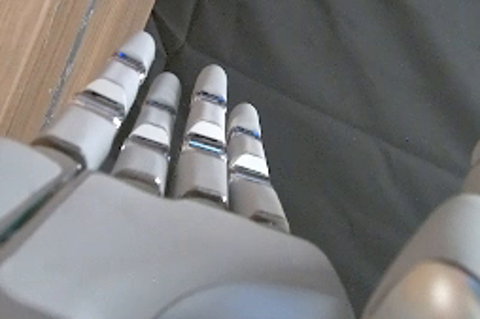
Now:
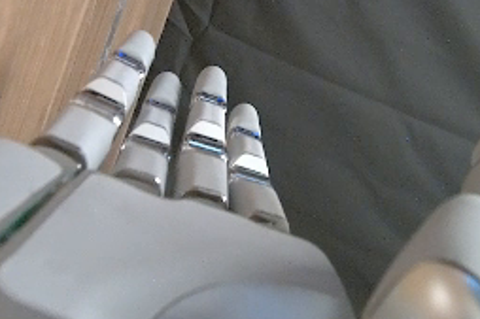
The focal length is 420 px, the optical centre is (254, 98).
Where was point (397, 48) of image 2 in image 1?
[375, 74]
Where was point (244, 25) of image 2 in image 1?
[221, 45]
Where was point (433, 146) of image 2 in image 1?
[409, 174]
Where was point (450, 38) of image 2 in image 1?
[428, 67]
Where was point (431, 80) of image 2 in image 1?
[409, 107]
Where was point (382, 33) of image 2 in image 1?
[361, 58]
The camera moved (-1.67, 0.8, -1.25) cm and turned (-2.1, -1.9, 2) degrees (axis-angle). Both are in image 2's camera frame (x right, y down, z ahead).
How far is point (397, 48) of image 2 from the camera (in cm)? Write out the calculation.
Match in image 1: (375, 74)
Lens distortion: small
With the camera's turn undone = (375, 74) rotated by (2.1, 1.9, -2) degrees = (389, 54)
Shift in x = 389 - 397 = -8 px, too small to triangulate
Estimated depth ≈ 68.5 cm
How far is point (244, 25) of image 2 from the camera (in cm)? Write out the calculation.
Match in image 1: (221, 45)
Lens distortion: small, but non-square pixels can throw off triangulation
Estimated depth ≈ 64.7 cm
